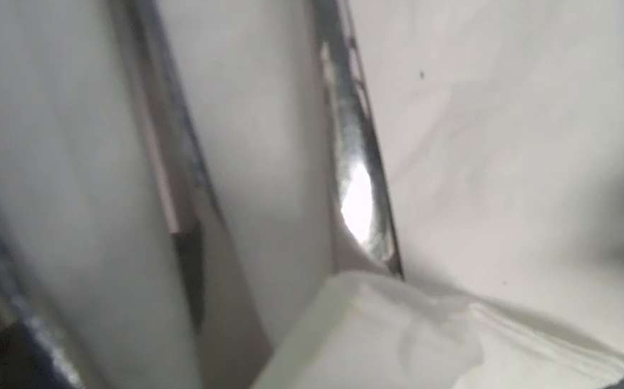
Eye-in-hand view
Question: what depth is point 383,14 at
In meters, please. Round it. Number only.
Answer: 0.07

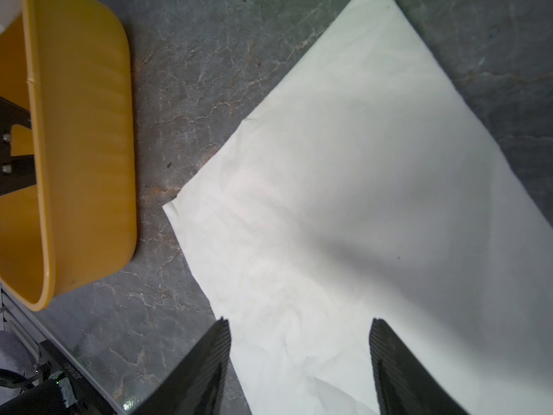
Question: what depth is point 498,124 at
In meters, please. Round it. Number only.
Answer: 0.08

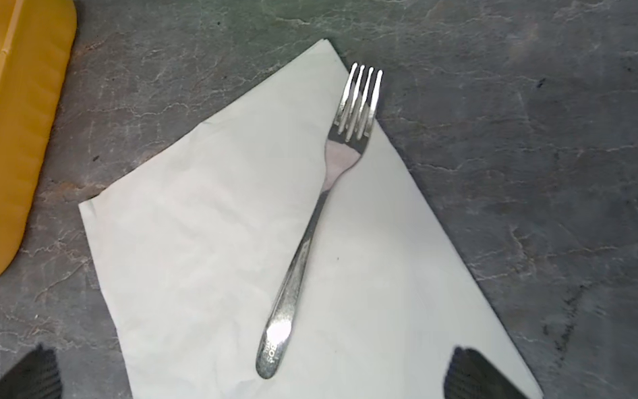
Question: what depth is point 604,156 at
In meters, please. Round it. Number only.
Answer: 0.24

